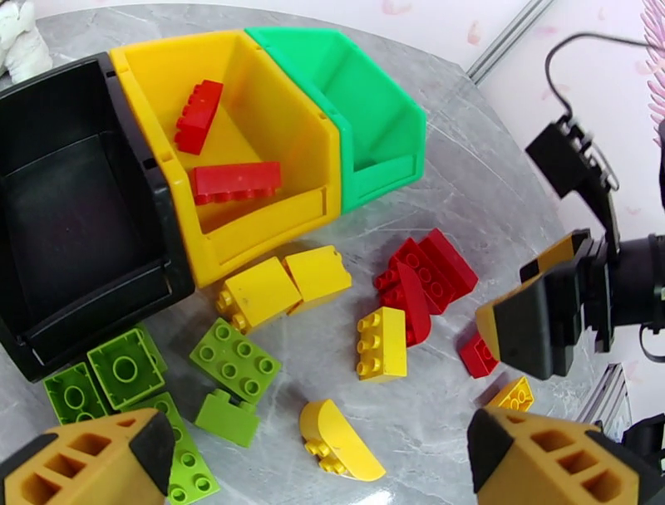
[request] camera frame: the location of the black bin at (x=93, y=260) relative to the yellow lego at (x=331, y=438), as left/right, up/down, forward/back distances?
A: left by 15.6 cm / up by 10.3 cm / forward by 1.0 cm
B: left by 15.6 cm / down by 10.3 cm / forward by 1.0 cm
C: right by 15.6 cm / down by 10.3 cm / forward by 1.0 cm
D: right by 15.6 cm / up by 10.3 cm / forward by 1.0 cm
[reply] A
[request] Would the yellow bin at (x=266, y=121) be described as being to the right of the gripper?
A: No
B: Yes
[reply] A
[request] which way should the gripper go, right or left, to line up with the yellow brick at (x=262, y=291)?
A: right
B: left
[reply] B
[request] Which way in the image, up or down, should the robot move the yellow bin at (x=266, y=121) to put it at the yellow lego at (x=331, y=438)?
A: down
B: up
[reply] A
[request] Does a forward move of 7 cm leave the gripper's fingertips short of the yellow brick at (x=262, y=291)?
A: Yes
B: No
[reply] A
[request] To put the yellow brick at (x=262, y=291) at the yellow bin at (x=266, y=121), which way in the frame must it move? Choose up or down.
A: down
B: up
[reply] B
[request] If we drive the gripper forward 9.3 cm, do the fingertips go past the point where they'd be even with the yellow bin at (x=266, y=121)?
A: Yes
B: No
[reply] B
